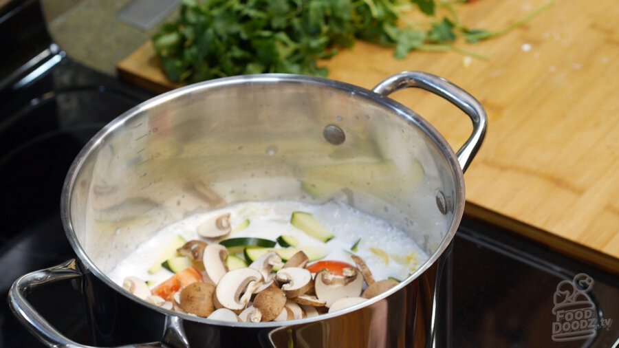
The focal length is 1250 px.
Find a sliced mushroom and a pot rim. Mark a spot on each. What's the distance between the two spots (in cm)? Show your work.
Sliced mushroom: pixel (338, 285), depth ≈ 76.2 cm
Pot rim: pixel (267, 79), depth ≈ 81.2 cm
Difference in the image plane ≈ 13.7 cm
Depth difference = 81.2 - 76.2 = 5.0 cm
Total distance = √(difference in the image plane² + depth difference²) = √(13.7² + 5.0²) = 14.6 cm
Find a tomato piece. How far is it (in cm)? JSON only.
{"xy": [177, 283], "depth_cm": 80.6}
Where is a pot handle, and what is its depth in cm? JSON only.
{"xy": [451, 98], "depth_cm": 77.7}
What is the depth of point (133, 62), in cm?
104.8
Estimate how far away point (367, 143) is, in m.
0.83
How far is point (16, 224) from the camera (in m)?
0.92
